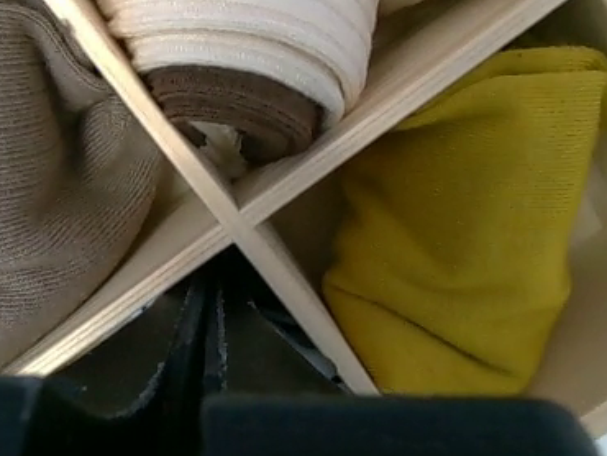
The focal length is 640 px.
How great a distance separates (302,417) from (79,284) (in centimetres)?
9.4

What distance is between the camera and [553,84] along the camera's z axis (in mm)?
112

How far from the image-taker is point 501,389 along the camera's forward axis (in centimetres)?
13.0

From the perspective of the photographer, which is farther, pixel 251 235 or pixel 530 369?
pixel 530 369

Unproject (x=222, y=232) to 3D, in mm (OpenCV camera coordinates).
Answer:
(-14, 1, 110)

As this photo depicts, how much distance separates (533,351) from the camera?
129mm

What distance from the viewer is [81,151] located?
118 mm

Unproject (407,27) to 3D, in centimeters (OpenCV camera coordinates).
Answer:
(2.2, -4.2, 13.5)

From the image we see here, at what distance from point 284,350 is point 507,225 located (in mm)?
50

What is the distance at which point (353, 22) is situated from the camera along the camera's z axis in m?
0.11

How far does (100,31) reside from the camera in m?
0.10

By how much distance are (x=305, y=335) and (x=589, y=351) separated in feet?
0.20

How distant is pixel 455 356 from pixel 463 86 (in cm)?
5.0

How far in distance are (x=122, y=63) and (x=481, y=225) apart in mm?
68

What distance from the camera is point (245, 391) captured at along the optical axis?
0.07 metres

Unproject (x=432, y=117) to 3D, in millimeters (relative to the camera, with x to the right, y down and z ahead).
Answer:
(22, -19, 112)

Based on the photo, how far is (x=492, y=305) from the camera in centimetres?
12.2

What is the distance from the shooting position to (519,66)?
111 millimetres

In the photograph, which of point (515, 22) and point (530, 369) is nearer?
point (515, 22)
